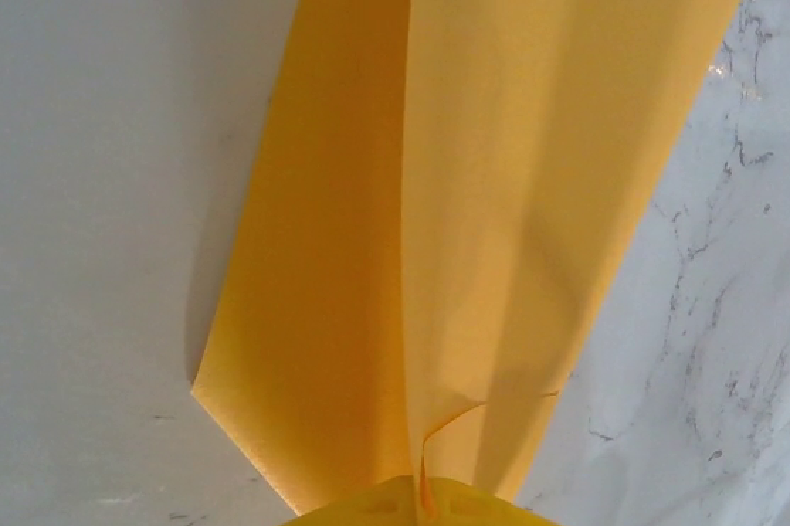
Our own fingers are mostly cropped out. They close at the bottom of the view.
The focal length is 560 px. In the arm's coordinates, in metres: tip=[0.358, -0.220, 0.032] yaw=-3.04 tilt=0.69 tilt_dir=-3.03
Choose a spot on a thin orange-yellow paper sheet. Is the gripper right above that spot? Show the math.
Thin orange-yellow paper sheet: pixel (465, 152)
Going straight down, the gripper lands at: (364, 452)
Offset right in the picture ≈ 0.023 m
Offset up in the picture ≈ 0.053 m
Picture right, in the arm's axes = (cos(yaw), sin(yaw)) = (cos(-3.04), sin(-3.04)) = (-0.995, -0.101)
Picture up, in the arm's axes = (-sin(yaw), cos(yaw)) = (0.101, -0.995)
Move = offset right × picture right + offset up × picture up = 0.023 × (-0.995, -0.101) + 0.053 × (0.101, -0.995) = (-0.018, -0.055) m
New position = tip + move = (0.358, -0.220) + (-0.018, -0.055) = (0.340, -0.275) m
Length of the move = √((-0.018)² + (-0.055)²) = 0.058 m
Lined up (within 0.02 m)? 0.058 ≥ 0.02, so no
